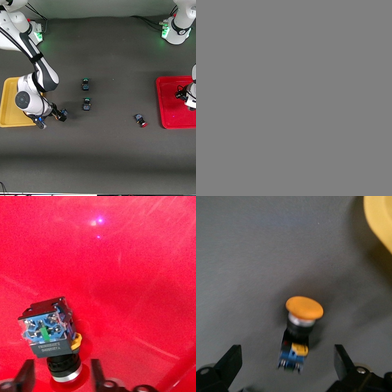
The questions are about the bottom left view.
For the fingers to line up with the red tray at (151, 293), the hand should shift 7 cm to the right.
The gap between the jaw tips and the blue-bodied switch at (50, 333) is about 5 cm.
